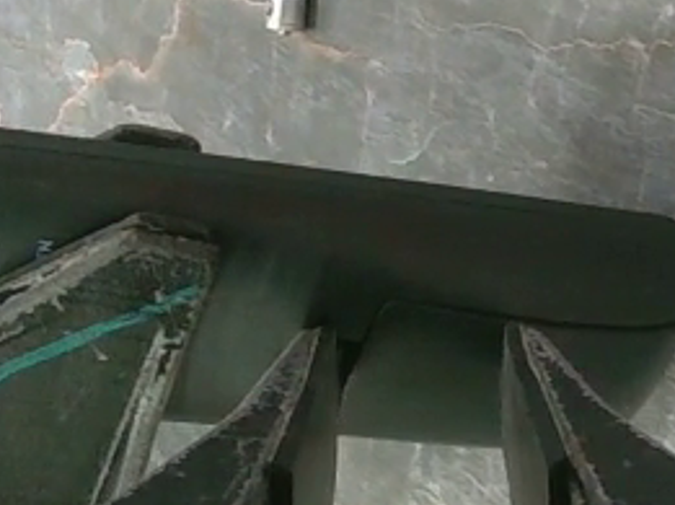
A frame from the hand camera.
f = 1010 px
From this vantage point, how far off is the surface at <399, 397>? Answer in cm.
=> Approx. 15.6 cm.
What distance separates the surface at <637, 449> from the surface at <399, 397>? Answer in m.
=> Approx. 0.064 m.
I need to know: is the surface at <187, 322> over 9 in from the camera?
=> No.
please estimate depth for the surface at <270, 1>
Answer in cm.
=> Approx. 25.2 cm.
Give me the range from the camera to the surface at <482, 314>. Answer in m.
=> Approx. 0.152 m.
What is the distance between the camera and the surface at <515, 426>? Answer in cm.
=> Approx. 14.2 cm.
